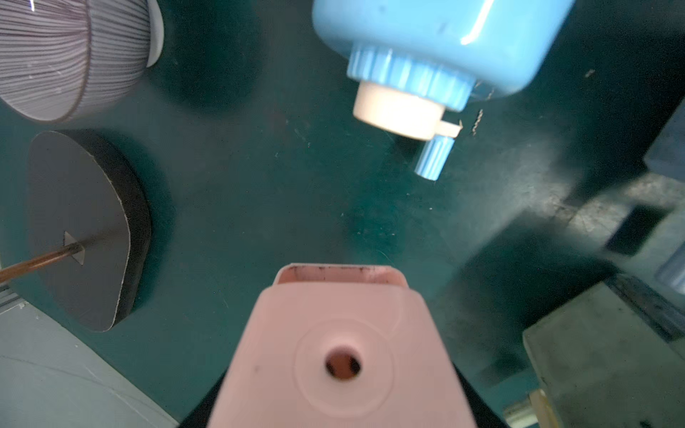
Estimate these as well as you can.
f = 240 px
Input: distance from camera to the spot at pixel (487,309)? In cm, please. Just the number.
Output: 14.2
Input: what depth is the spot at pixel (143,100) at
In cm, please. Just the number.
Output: 17.2
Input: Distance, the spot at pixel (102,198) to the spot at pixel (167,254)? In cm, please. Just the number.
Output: 6.4
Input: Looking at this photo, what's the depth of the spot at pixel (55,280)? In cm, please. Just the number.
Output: 25.8
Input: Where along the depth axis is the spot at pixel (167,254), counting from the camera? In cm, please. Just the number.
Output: 21.8
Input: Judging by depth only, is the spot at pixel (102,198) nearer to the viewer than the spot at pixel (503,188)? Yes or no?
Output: no
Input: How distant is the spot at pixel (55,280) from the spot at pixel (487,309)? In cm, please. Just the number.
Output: 41.1
